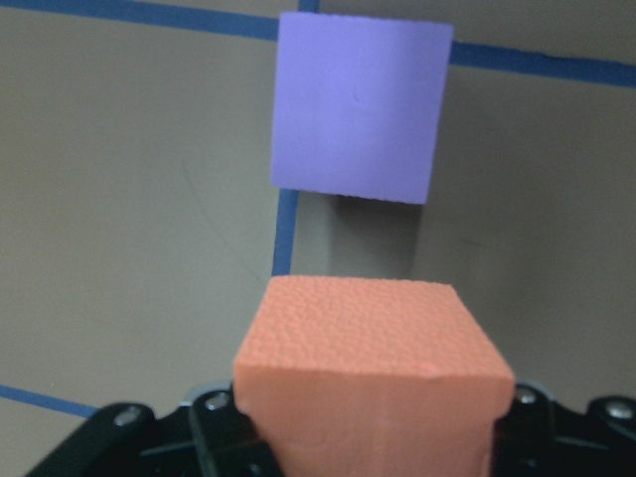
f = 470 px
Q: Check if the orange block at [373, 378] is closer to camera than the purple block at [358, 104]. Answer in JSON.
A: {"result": true}
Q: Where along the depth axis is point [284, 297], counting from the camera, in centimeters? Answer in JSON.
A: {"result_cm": 13.3}
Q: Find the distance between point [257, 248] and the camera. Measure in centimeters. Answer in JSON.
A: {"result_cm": 25.6}
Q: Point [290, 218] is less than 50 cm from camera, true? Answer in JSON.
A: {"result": true}
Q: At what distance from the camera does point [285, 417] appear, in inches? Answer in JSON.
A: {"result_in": 4.0}
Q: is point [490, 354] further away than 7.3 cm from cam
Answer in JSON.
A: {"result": true}
